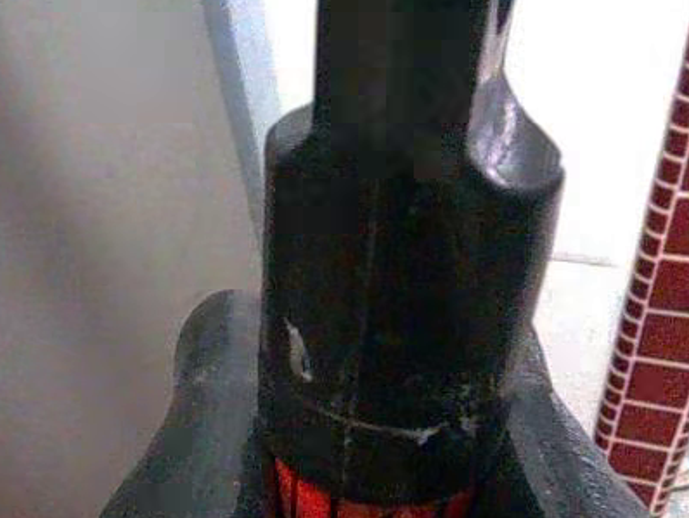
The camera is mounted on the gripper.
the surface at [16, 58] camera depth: 30.3 centimetres
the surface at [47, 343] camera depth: 33.1 centimetres
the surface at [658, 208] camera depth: 47.8 centimetres
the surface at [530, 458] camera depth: 6.5 centimetres
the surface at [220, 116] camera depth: 47.4 centimetres
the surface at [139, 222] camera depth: 39.7 centimetres
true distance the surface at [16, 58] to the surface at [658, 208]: 39.2 centimetres
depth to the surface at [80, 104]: 34.4 centimetres
